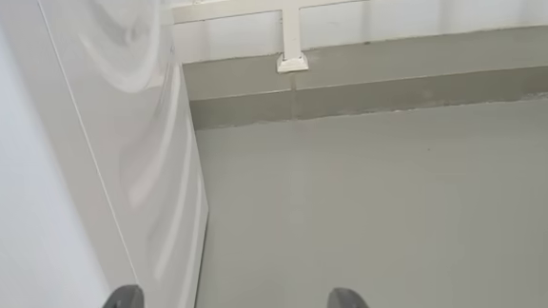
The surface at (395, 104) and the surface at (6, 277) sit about 33 in from each other.
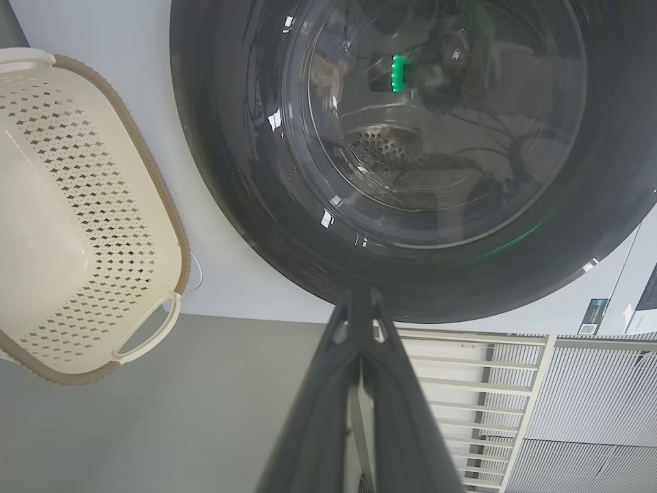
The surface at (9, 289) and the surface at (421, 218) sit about 18 in from each other.
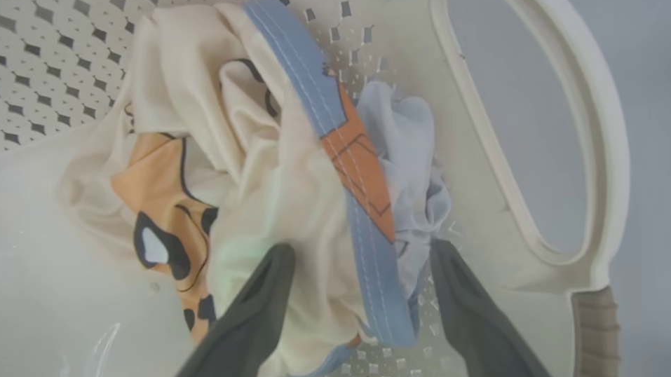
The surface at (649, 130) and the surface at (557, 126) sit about 5 in from each other.
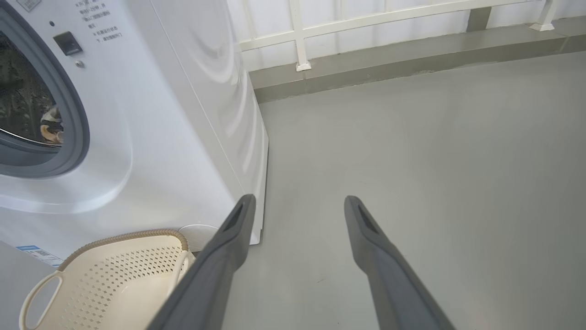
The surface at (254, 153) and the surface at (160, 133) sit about 11 in from each other.
